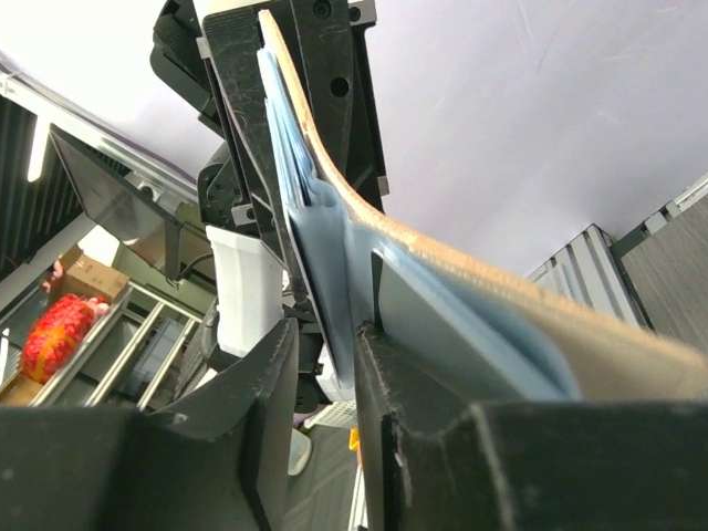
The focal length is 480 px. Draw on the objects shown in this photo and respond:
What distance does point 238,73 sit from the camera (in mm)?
189

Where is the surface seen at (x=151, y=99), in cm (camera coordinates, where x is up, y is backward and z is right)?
(23.6, -66.7, -28.9)

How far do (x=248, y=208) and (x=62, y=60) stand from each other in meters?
0.61

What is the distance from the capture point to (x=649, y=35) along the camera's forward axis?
543 millimetres

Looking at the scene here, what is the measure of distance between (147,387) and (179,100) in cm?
357.8

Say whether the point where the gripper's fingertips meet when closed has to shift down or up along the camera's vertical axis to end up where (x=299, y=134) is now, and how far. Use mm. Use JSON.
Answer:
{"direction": "up", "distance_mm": 56}

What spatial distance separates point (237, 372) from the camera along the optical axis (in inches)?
3.85

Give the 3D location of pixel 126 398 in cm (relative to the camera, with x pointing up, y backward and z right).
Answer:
(-105.8, -368.4, -180.4)

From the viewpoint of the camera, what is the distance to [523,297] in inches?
3.41

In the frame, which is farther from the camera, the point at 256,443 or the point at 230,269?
the point at 230,269

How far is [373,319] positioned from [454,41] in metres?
0.54

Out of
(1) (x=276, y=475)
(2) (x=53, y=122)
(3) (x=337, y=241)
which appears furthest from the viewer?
(2) (x=53, y=122)

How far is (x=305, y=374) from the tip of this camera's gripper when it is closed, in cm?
34.4

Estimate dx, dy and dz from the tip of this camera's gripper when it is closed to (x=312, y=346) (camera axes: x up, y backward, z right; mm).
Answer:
(-63, -337, -33)

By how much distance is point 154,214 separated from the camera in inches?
23.76

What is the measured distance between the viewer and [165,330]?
4.01 m

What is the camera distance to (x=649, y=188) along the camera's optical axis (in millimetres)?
647

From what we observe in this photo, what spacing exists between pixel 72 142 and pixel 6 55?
20.8 cm

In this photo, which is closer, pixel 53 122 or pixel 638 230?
pixel 638 230

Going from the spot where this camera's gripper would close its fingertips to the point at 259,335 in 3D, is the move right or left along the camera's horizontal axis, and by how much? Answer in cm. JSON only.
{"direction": "left", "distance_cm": 8.3}

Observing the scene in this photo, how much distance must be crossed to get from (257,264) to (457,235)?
0.42 metres

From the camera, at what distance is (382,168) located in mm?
227

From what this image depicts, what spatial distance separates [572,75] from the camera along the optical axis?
1.900 ft

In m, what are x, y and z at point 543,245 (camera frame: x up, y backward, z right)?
(0.030, -0.728, 0.283)

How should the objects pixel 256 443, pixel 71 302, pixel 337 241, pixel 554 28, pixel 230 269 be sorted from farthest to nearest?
pixel 71 302, pixel 554 28, pixel 230 269, pixel 337 241, pixel 256 443

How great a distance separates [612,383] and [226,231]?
31.9 cm

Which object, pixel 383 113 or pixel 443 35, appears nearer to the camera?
pixel 443 35
